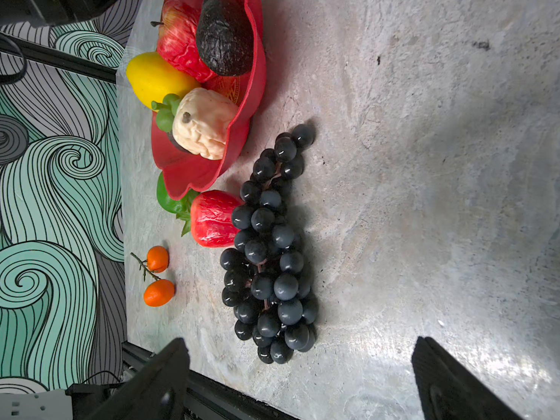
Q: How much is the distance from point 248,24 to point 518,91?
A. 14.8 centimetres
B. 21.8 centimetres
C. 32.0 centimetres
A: B. 21.8 centimetres
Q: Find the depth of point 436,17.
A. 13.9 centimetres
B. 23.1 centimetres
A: A. 13.9 centimetres
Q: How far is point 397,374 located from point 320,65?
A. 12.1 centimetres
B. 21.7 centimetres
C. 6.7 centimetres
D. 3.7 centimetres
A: B. 21.7 centimetres
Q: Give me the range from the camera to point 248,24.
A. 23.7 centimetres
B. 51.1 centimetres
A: A. 23.7 centimetres
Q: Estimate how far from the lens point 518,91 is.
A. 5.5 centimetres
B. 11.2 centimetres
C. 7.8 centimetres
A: B. 11.2 centimetres
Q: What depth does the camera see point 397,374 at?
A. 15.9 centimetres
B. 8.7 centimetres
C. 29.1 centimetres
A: A. 15.9 centimetres
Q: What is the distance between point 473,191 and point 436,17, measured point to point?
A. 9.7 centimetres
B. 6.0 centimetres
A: A. 9.7 centimetres
